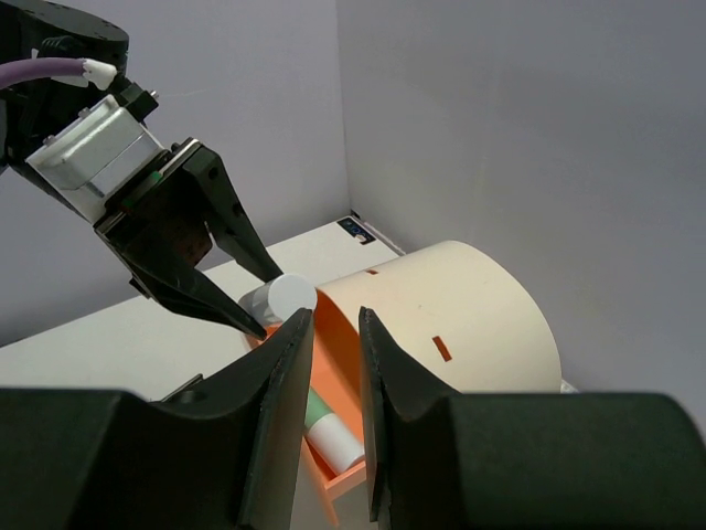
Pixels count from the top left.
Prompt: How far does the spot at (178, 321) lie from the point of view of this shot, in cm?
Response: About 73.7 cm.

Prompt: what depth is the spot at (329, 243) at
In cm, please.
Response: About 89.2 cm.

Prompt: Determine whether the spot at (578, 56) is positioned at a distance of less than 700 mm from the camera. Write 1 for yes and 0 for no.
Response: 1

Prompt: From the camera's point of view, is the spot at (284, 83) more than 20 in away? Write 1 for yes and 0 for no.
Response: 1

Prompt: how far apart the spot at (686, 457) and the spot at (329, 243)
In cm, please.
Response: About 86.7 cm.

